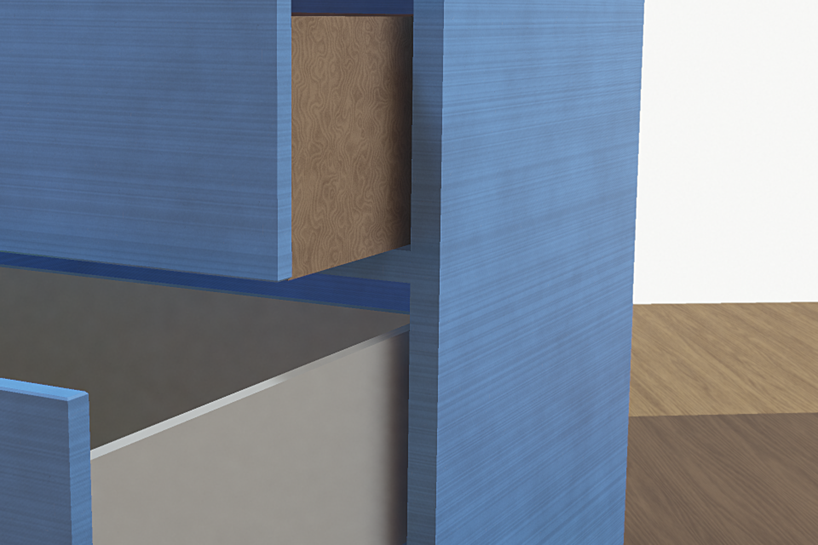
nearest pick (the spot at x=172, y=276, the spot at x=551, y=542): the spot at x=551, y=542
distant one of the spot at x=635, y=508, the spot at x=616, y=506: the spot at x=635, y=508
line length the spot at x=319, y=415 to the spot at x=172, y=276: 541mm
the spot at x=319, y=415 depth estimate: 729mm
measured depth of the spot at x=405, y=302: 1146mm
